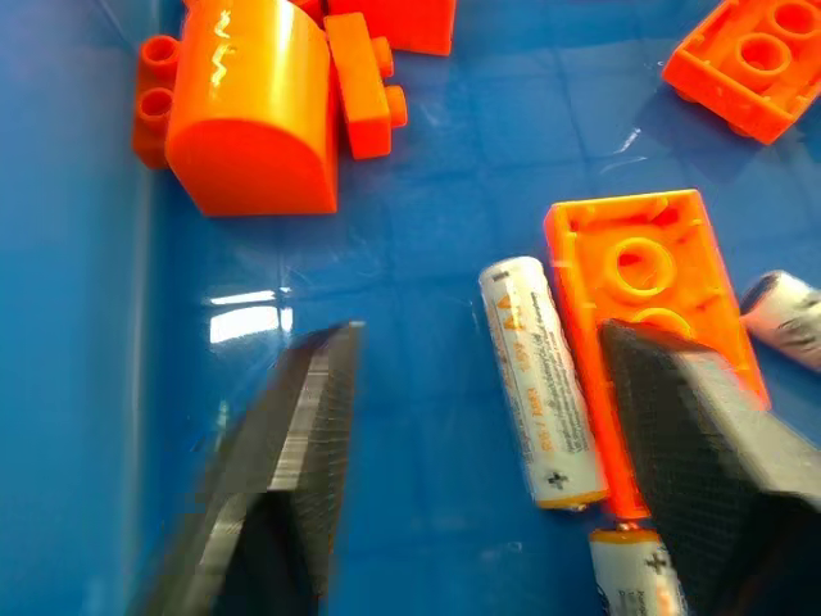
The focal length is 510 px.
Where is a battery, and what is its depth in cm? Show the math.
Position in the image: (545, 401)
Edges: (509, 259), (573, 510)
Span in pixels = √((573 − 509)² + (510 − 259)²) = 259 px
Physical span ≈ 5.2 cm
Depth = focal length × physical span / span in pixels = 510 × 5.2 / 259 = 10.2 cm
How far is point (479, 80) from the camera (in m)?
0.140
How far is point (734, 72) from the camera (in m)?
0.128
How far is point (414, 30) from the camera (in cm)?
13.6
